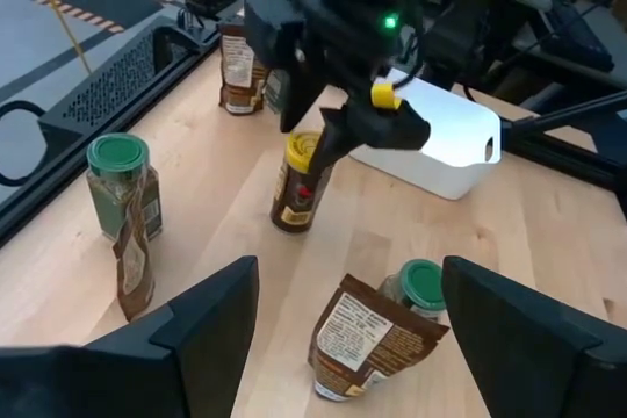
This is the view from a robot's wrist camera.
<question>If the gripper needs to retreat from the green-lidded jar, does it go right or left from the camera's viewpoint?</question>
<answer>Left.</answer>
<question>If this photo were cropped to just its left half, would most of the green-lidded jar survive the crop?</question>
<answer>No.</answer>
